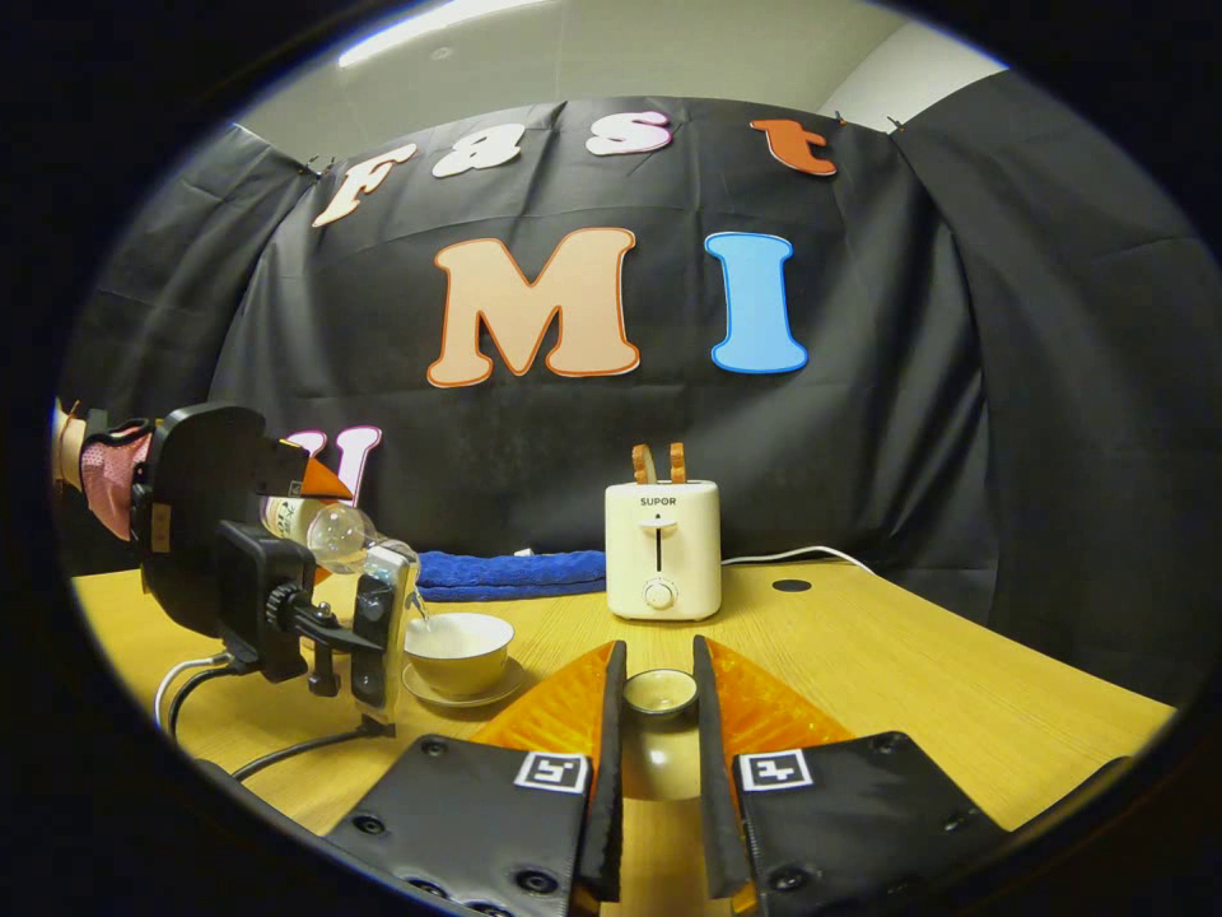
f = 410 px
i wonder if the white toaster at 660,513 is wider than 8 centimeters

yes

